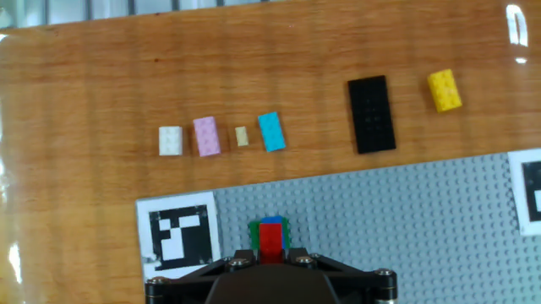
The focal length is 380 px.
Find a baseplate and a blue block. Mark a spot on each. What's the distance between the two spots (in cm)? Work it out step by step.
Baseplate: at (418, 219), depth ≈ 30.7 cm
Blue block: at (269, 122), depth ≈ 31.2 cm
Difference in the image plane ≈ 14.3 cm
Depth difference = 31.2 - 30.7 = 0.5 cm
Total distance = sqrt(difference in the image plane^2 + depth difference^2) = sqrt(14.3^2 + 0.5^2) = 14.3 cm
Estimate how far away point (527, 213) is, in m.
0.30
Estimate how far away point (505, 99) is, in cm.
30.9
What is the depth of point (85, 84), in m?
0.32
